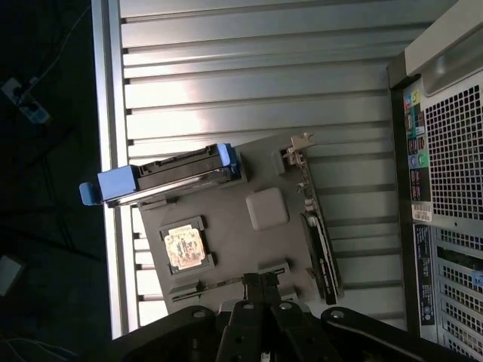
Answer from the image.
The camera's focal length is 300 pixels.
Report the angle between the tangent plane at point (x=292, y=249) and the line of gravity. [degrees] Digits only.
88
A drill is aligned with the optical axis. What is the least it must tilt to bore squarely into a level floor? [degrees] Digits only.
3
